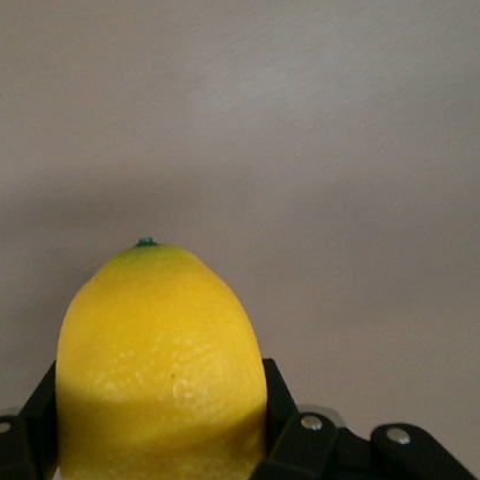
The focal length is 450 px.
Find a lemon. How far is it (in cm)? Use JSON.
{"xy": [162, 385], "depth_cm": 11.3}
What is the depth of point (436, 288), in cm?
28.4
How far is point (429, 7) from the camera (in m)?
0.257
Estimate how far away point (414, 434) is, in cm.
10.3
